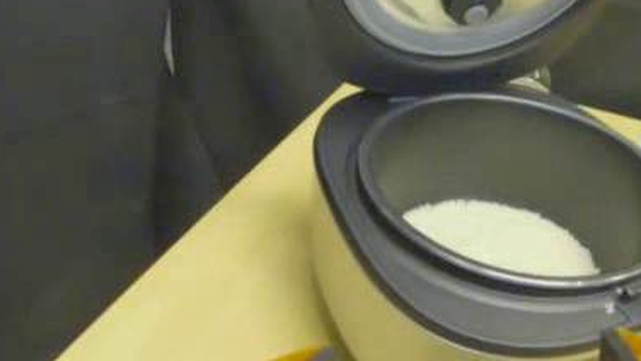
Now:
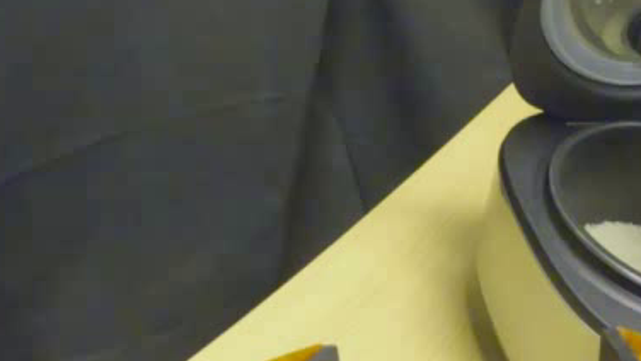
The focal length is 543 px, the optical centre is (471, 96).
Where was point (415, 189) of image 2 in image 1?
[255, 182]
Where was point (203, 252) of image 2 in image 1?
[77, 266]
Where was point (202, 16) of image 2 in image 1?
[45, 21]
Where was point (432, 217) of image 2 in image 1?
[272, 208]
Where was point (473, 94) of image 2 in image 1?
[323, 82]
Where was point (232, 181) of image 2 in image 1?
[94, 190]
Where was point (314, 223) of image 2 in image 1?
[185, 228]
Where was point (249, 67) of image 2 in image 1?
[96, 70]
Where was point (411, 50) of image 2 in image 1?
[258, 42]
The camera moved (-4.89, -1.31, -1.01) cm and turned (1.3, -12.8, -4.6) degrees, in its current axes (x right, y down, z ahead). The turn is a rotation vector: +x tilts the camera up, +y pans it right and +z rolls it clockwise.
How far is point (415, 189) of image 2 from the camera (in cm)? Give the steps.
In image 1: (255, 182)
Lens distortion: too large to triangulate
Depth by eye ≈ 55.9 cm
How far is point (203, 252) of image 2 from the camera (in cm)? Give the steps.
In image 1: (77, 266)
Lens distortion: too large to triangulate
Depth by eye ≈ 81.2 cm
